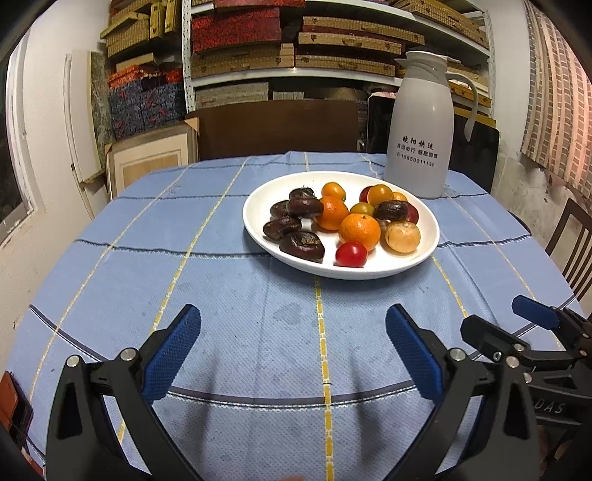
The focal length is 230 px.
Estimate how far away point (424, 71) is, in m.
0.27
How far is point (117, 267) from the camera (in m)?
0.24
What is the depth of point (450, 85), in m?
0.81
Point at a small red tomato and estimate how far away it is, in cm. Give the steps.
Location: (351, 254)
Edges: (336, 252), (367, 256)
Size in the image = √((367 − 336)² + (256 − 252)²) = 31 px
Actual size ≈ 3.1 cm
Depth = focal length × actual size / size in the image = 230 × 3.1 / 31 = 23.0 cm
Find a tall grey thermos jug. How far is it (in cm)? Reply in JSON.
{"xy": [420, 130], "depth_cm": 32.7}
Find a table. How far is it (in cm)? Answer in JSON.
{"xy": [222, 296], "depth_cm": 21.4}
